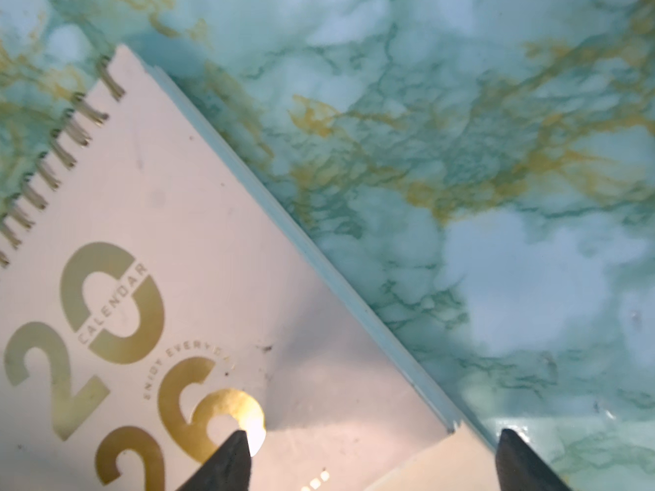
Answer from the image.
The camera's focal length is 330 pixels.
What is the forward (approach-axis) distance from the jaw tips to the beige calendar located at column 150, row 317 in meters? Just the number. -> 0.024
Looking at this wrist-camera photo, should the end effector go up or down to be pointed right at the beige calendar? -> up
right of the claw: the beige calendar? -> No.
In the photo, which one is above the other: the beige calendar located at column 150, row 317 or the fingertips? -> The beige calendar located at column 150, row 317.
